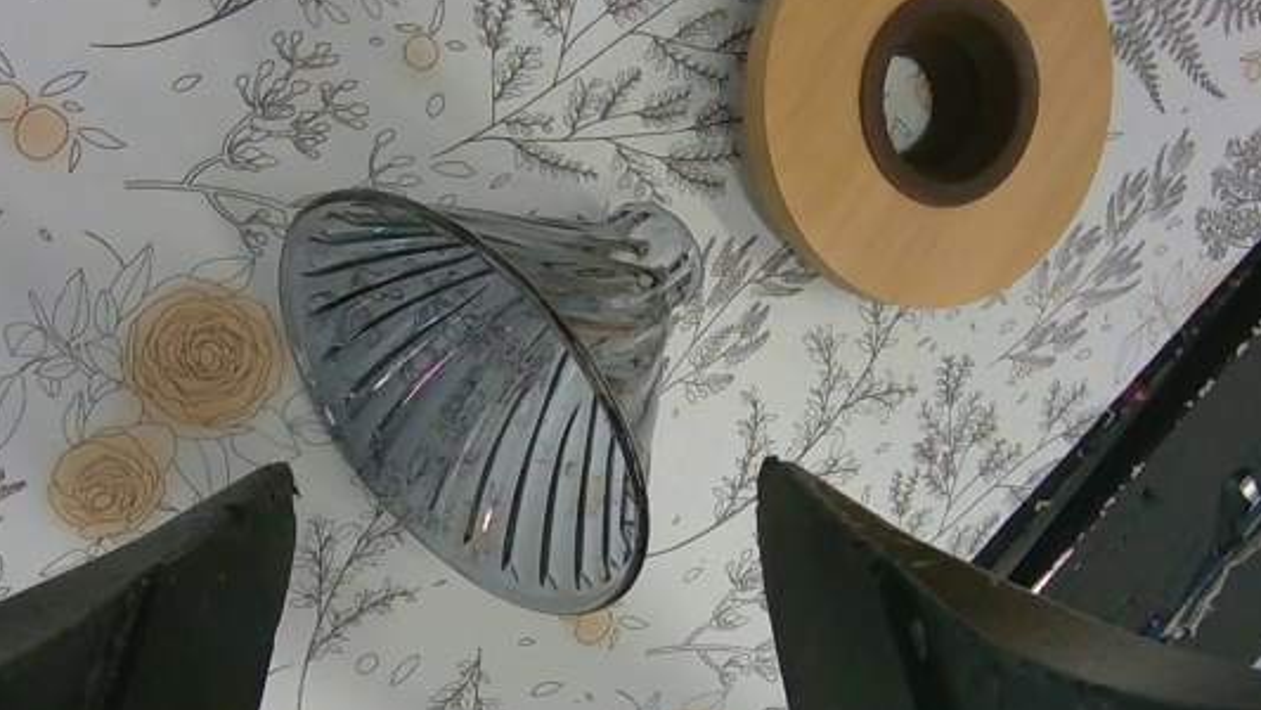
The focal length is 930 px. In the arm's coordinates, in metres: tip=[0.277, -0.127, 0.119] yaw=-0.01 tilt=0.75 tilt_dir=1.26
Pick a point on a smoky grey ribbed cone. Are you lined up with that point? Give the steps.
Smoky grey ribbed cone: at (471, 384)
Going straight down, the gripper lands at: (418, 377)
Gap right in the picture ~ 0.016 m
Gap up in the picture ~ -0.003 m
Picture right, in the arm's axes = (cos(yaw), sin(yaw)) = (cos(-0.01), sin(-0.01)) = (1.000, -0.010)
Picture up, in the arm's axes = (-sin(yaw), cos(yaw)) = (0.010, 1.000)
Move = gap right * picture right + gap up * picture up = 0.016 * (1.000, -0.010) + (-0.003) * (0.010, 1.000) = (0.016, -0.003) m
New position = tip + move = (0.277, -0.127) + (0.016, -0.003) = (0.293, -0.130) m
Distance to move = sqrt(0.016**2 + (-0.003)**2) = 0.016 m
Lined up (within 0.02 m)? 0.016 < 0.02, so yes
